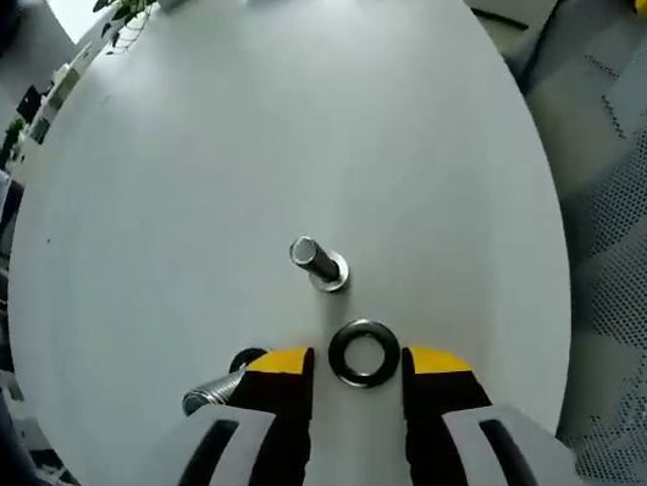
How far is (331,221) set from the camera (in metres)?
0.14

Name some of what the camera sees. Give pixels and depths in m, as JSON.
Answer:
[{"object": "white table", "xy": [313, 120], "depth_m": 0.167}]

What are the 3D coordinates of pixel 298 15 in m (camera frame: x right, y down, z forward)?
(-0.041, -0.273, 0.221)

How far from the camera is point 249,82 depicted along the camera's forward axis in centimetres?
19.2

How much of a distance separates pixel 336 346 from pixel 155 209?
0.17 m

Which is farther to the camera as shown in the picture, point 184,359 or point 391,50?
point 391,50

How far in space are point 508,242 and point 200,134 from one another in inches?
9.35

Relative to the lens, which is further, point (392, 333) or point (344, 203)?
point (344, 203)

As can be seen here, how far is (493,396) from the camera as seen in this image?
0.340ft

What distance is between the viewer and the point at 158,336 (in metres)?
0.15

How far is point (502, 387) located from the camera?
0.341 ft

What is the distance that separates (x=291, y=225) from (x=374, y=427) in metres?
0.12

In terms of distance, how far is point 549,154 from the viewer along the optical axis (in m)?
0.14

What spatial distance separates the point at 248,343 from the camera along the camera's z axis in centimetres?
13.6

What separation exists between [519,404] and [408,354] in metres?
0.09

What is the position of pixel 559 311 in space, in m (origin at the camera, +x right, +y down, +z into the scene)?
(0.144, 0.046, 0.106)

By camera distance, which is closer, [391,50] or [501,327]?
[501,327]

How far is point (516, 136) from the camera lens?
0.455 ft
